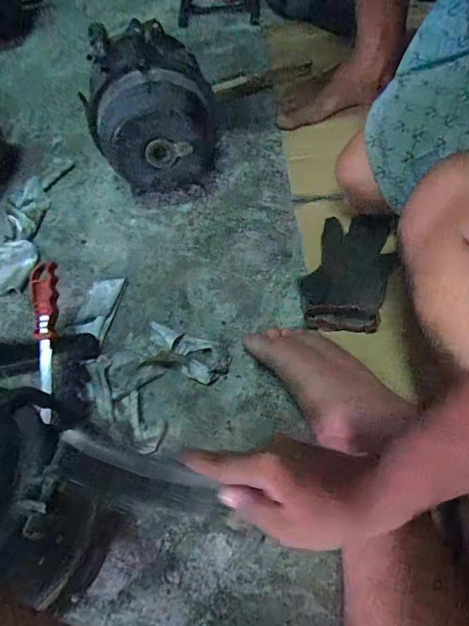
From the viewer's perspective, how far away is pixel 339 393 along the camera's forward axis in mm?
435

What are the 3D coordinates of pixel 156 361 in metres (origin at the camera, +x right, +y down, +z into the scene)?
(-0.095, 0.059, 0.526)

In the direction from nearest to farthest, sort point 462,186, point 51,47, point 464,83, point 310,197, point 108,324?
point 462,186 → point 464,83 → point 108,324 → point 310,197 → point 51,47

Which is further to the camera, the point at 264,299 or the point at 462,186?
the point at 264,299

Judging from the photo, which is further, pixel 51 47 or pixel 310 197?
pixel 51 47

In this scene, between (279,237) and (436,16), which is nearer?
(436,16)

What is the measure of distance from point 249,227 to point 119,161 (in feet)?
0.65

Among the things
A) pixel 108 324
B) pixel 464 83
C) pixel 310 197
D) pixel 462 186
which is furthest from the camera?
pixel 310 197

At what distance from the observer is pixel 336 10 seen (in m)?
0.84

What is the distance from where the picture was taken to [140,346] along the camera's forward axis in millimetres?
555

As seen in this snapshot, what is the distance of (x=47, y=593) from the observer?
0.33 meters

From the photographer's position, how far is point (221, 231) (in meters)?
0.64

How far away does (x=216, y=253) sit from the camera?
0.62 meters

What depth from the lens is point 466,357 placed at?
385 millimetres

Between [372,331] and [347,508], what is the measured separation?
26.4 centimetres

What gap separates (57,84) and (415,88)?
68.2 cm

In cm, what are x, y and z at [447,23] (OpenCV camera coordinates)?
(23.5, -31.8, 47.8)

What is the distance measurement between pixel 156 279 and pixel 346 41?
2.107 feet

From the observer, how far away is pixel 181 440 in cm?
49.4

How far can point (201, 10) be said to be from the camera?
898mm

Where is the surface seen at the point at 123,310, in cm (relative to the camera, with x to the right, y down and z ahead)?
(-14.8, -0.3, 58.2)

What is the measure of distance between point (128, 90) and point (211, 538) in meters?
0.52

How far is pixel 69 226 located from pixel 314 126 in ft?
1.38
